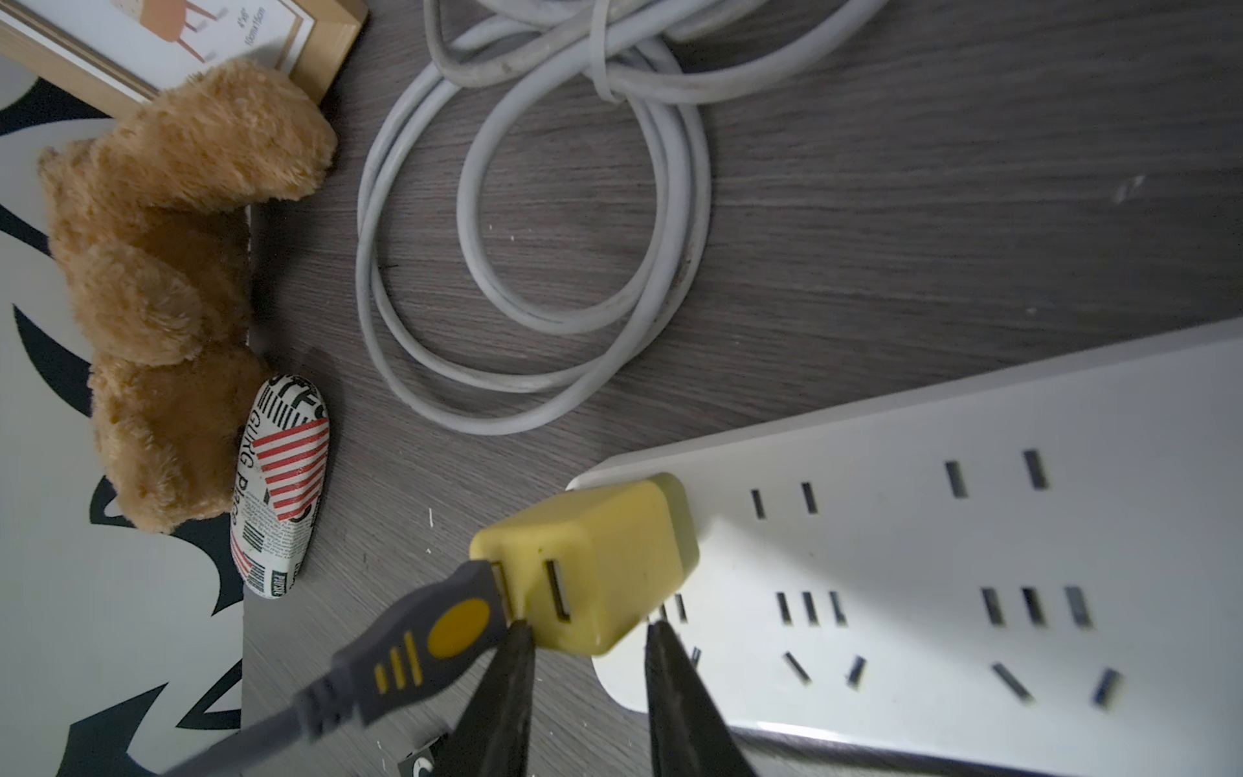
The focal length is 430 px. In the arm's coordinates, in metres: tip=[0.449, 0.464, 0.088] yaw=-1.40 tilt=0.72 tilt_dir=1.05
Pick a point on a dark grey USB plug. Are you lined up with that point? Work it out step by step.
Dark grey USB plug: at (416, 646)
Spot straight below the gripper: (601, 640)
Gap right in the image ~ -0.021 m
Gap up in the image ~ 0.007 m
Image right, in the arm's axes = (cos(yaw), sin(yaw)) = (cos(-1.40), sin(-1.40)) = (0.170, -0.985)
Image up, in the arm's axes = (-sin(yaw), cos(yaw)) = (0.985, 0.170)
Move = gap right * image right + gap up * image up = -0.021 * (0.170, -0.985) + 0.007 * (0.985, 0.170) = (0.003, 0.022) m
Goal = tip + move = (0.449, 0.464) + (0.003, 0.022) = (0.452, 0.486) m
Distance to move = sqrt(0.003**2 + 0.022**2) = 0.022 m
Lined up (within 0.02 m)? 0.022 >= 0.02, so no
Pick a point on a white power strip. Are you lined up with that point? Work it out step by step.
White power strip: at (942, 538)
Spot straight below the gripper: (601, 640)
Gap right in the image ~ 0.062 m
Gap up in the image ~ 0.023 m
Image right, in the arm's axes = (cos(yaw), sin(yaw)) = (cos(-1.40), sin(-1.40)) = (0.170, -0.985)
Image up, in the arm's axes = (-sin(yaw), cos(yaw)) = (0.985, 0.170)
Move = gap right * image right + gap up * image up = 0.062 * (0.170, -0.985) + 0.023 * (0.985, 0.170) = (0.033, -0.057) m
Goal = tip + move = (0.449, 0.464) + (0.033, -0.057) = (0.482, 0.407) m
Distance to move = sqrt(0.033**2 + (-0.057)**2) = 0.066 m
Lined up (within 0.02 m)? 0.066 >= 0.02, so no
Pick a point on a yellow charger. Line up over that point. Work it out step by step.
Yellow charger: at (591, 559)
Spot straight below the gripper: (601, 640)
Gap right in the image ~ 0.002 m
Gap up in the image ~ 0.020 m
Image right, in the arm's axes = (cos(yaw), sin(yaw)) = (cos(-1.40), sin(-1.40)) = (0.170, -0.985)
Image up, in the arm's axes = (-sin(yaw), cos(yaw)) = (0.985, 0.170)
Move = gap right * image right + gap up * image up = 0.002 * (0.170, -0.985) + 0.020 * (0.985, 0.170) = (0.020, 0.001) m
Goal = tip + move = (0.449, 0.464) + (0.020, 0.001) = (0.469, 0.465) m
Distance to move = sqrt(0.020**2 + 0.001**2) = 0.02002 m
Lined up to begin with (within 0.02 m)? 0.02002 >= 0.02, so no
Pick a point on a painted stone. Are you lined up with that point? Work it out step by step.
Painted stone: at (282, 484)
Spot straight below the gripper: (601, 640)
Gap right in the image ~ -0.259 m
Gap up in the image ~ -0.009 m, ignoring height (the point only appears above the landing spot because of the viewpoint)
Image right, in the arm's axes = (cos(yaw), sin(yaw)) = (cos(-1.40), sin(-1.40)) = (0.170, -0.985)
Image up, in the arm's axes = (-sin(yaw), cos(yaw)) = (0.985, 0.170)
Move = gap right * image right + gap up * image up = -0.259 * (0.170, -0.985) + (-0.009) * (0.985, 0.170) = (-0.053, 0.254) m
Goal = tip + move = (0.449, 0.464) + (-0.053, 0.254) = (0.396, 0.718) m
Distance to move = sqrt((-0.053)**2 + 0.254**2) = 0.259 m
Lined up (within 0.02 m)? 0.259 >= 0.02, so no
